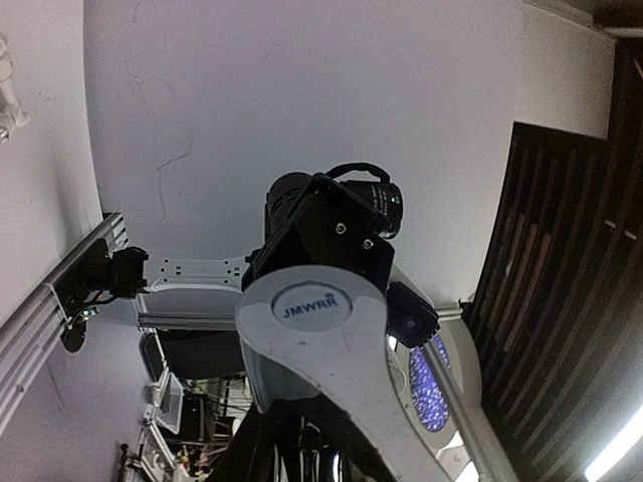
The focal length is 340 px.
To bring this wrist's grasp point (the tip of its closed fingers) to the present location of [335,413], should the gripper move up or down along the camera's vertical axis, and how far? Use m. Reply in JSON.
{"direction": "up", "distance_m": 0.018}

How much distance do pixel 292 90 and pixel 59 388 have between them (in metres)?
0.713

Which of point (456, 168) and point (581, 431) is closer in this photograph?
point (456, 168)

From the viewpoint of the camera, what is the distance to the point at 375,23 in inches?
23.26

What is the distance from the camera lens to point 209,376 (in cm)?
165.7

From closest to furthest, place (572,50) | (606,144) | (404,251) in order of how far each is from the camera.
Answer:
1. (404,251)
2. (572,50)
3. (606,144)

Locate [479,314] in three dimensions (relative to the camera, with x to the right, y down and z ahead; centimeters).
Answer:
(145.7, 69.7, 270.1)

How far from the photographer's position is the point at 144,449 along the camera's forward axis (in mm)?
692

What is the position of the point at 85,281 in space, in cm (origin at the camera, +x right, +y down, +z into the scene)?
(-43.3, 8.9, 55.1)

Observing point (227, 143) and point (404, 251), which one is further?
point (404, 251)

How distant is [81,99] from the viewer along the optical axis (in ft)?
1.786

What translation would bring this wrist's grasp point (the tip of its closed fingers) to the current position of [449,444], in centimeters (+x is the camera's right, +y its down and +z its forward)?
(125.4, 187.2, 247.9)

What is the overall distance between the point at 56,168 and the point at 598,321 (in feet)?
7.418

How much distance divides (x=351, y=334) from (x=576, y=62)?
172.7 cm

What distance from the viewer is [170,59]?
0.587 metres

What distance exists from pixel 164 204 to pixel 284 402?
0.740m

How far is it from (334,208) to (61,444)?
617 millimetres

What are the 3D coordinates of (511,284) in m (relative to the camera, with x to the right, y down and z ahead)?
(1.476, 0.368, 2.235)

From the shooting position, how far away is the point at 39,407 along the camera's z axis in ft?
1.225

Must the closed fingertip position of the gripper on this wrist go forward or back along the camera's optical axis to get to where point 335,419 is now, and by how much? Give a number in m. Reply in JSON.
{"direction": "back", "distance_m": 0.035}

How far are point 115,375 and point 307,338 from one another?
0.795 metres

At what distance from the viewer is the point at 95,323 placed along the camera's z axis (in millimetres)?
601

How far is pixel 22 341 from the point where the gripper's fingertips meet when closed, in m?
0.520

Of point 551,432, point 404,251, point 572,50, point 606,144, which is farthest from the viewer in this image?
point 551,432

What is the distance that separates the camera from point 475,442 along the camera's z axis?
0.490m

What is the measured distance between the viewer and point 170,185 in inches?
27.69

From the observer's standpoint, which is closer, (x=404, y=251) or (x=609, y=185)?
(x=404, y=251)
